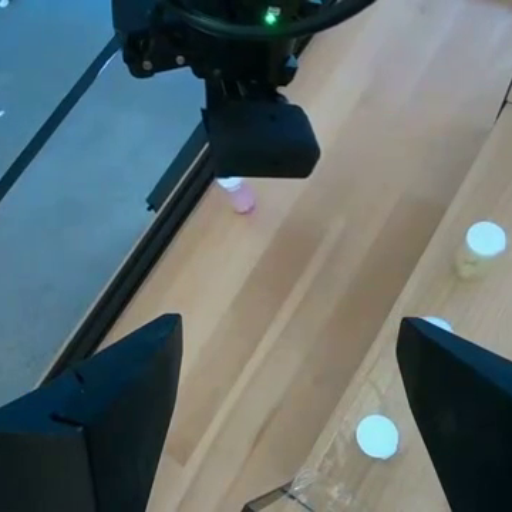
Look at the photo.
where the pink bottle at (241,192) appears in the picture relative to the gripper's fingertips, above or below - above
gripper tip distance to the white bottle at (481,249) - 27.0 cm
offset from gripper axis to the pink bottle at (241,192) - left by 2.1 cm, then down by 4.0 cm
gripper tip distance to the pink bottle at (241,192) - 36.9 cm
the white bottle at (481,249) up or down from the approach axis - down
